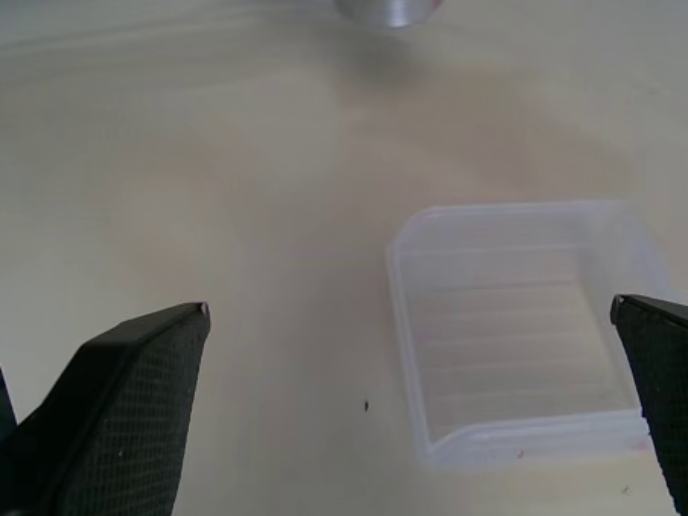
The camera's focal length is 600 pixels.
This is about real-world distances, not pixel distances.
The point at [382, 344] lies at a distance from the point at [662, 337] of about 17.7cm.
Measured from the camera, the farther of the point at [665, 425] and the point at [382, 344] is the point at [382, 344].
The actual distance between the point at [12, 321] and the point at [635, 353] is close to 26.5cm.
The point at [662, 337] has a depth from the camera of 8.6cm.
